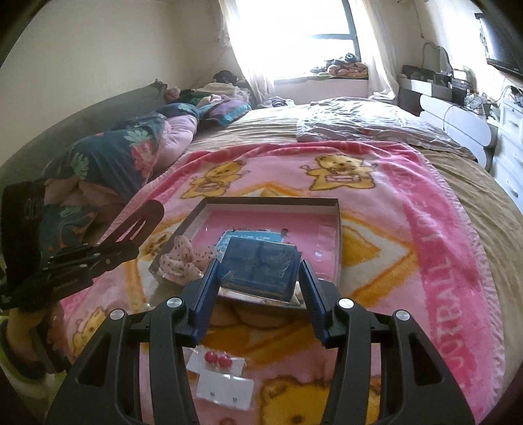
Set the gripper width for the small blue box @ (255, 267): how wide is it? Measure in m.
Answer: Probably around 0.041 m.
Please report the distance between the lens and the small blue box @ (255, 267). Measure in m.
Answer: About 0.102 m from the camera.
